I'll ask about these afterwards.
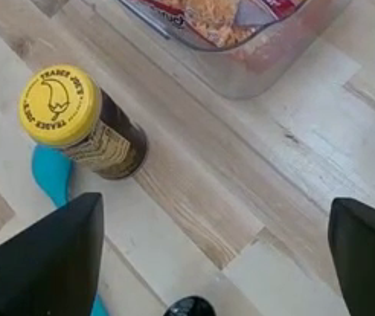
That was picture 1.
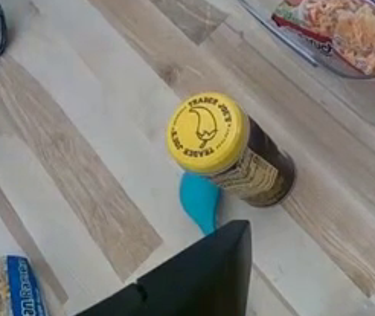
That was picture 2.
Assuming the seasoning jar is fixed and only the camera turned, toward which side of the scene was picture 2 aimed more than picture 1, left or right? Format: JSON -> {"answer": "left"}
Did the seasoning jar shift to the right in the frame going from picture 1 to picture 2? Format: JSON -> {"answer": "yes"}
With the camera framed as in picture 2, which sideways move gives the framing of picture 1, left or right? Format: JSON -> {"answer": "right"}
